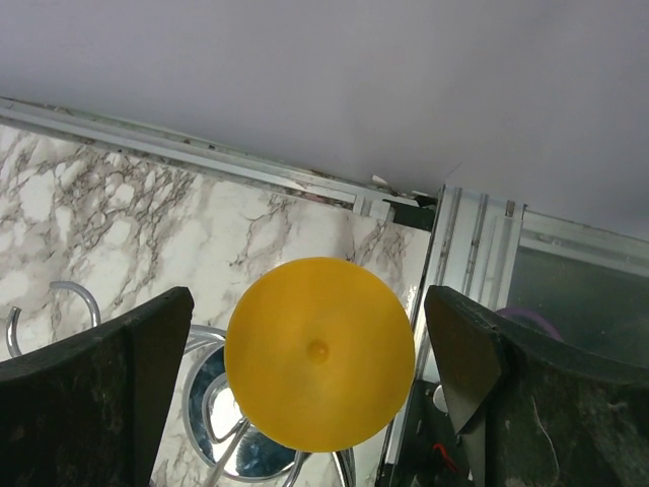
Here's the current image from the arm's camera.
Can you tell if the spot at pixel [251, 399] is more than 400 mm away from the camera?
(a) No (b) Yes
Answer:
a
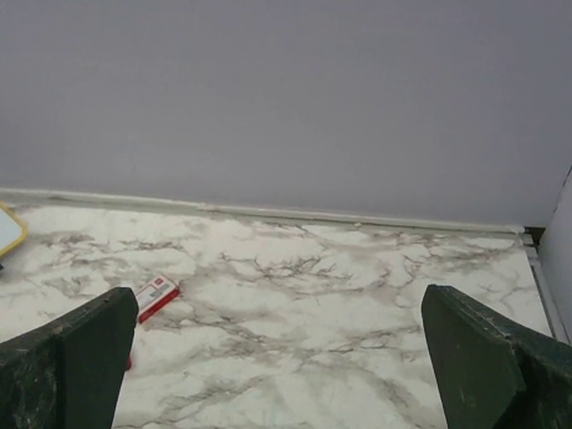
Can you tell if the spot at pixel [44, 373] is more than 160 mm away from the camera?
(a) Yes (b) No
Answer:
b
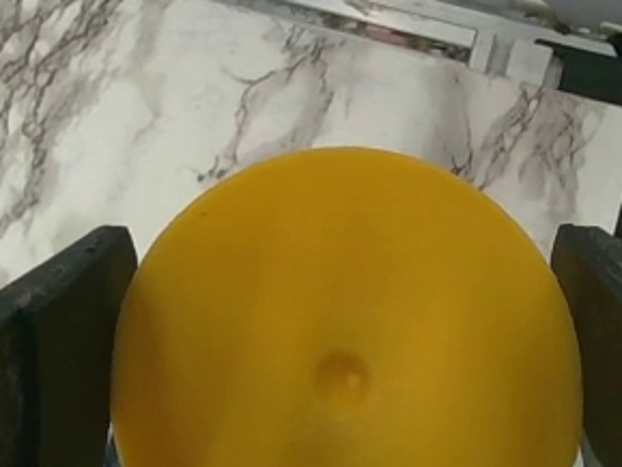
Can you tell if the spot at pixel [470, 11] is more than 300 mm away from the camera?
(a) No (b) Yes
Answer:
b
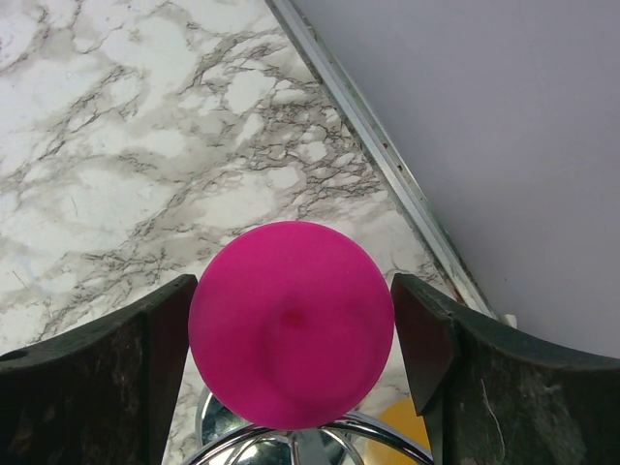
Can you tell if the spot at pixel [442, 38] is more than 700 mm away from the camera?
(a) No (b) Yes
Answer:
a
